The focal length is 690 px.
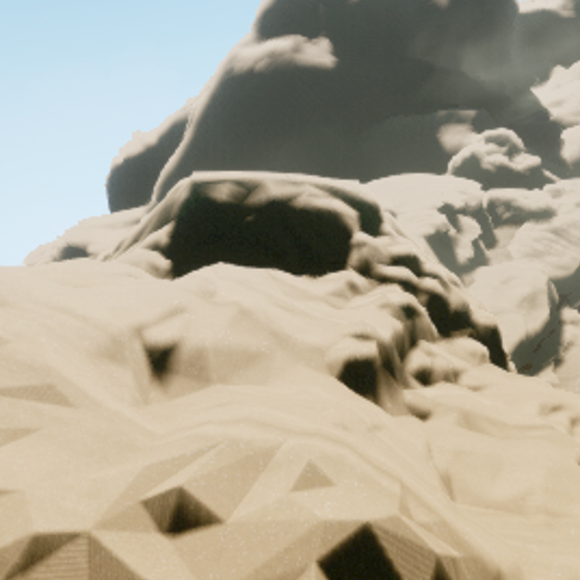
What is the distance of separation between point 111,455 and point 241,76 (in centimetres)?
8012

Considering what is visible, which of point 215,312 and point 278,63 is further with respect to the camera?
point 278,63

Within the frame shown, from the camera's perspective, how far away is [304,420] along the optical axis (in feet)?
19.1

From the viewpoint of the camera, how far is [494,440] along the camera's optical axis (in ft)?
25.7

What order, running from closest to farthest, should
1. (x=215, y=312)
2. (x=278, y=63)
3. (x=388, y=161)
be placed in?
(x=215, y=312) < (x=388, y=161) < (x=278, y=63)

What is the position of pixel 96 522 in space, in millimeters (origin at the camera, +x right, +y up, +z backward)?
(-1087, -1365, -4430)

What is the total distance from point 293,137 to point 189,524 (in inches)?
2898

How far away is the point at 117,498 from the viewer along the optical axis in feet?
15.1

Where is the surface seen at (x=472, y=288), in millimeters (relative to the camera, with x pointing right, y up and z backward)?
(11556, 90, -41844)

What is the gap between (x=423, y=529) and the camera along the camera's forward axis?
4931 mm

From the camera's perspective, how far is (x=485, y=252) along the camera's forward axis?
154ft

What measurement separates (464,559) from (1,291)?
4.52 metres

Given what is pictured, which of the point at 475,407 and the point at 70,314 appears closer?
the point at 70,314

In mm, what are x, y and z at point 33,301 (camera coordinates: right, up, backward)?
(-2195, -90, -6715)

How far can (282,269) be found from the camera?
10701 millimetres

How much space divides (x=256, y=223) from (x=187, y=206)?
107 cm

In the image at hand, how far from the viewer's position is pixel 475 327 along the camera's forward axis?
1122 cm

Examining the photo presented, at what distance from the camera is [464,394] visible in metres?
8.65

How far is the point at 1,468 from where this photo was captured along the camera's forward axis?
4.74m

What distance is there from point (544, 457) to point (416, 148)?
67697 millimetres

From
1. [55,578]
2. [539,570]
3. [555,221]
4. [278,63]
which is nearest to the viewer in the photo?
[55,578]

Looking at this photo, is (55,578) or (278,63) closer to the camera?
(55,578)

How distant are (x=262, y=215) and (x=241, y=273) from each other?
239cm
